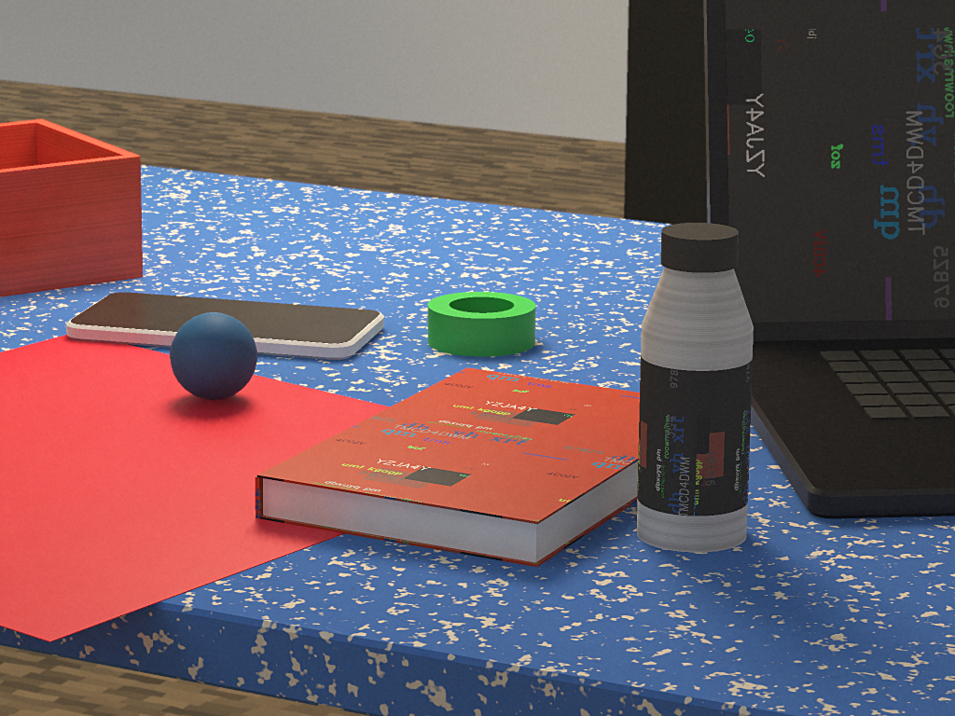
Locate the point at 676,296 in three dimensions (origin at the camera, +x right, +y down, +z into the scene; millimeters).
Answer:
(77, -24, 1204)

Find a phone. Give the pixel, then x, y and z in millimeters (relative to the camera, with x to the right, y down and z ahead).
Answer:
(261, 318), at (-106, -20, 1535)

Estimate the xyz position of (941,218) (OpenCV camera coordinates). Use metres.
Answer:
(0.223, -0.067, 1.496)

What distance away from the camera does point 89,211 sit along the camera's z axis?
162.4 centimetres

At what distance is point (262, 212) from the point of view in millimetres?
1805

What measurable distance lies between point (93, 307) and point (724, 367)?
1.483ft

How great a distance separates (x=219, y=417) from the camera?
1397 millimetres

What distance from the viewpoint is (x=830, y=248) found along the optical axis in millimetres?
1491

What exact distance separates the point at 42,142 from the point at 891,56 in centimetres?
49.2

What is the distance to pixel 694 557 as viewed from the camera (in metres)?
1.22

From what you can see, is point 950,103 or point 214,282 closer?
point 950,103

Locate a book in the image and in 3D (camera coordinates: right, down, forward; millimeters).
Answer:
[470, 469], at (-3, 45, 1263)

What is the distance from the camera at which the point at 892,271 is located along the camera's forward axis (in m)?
1.49

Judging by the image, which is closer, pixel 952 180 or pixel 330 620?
pixel 330 620

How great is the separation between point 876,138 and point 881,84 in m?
0.03

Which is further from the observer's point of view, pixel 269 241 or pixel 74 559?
pixel 269 241

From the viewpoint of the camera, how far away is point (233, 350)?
4.609 ft

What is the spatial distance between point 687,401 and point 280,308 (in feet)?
1.29

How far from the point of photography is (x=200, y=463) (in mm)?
1329
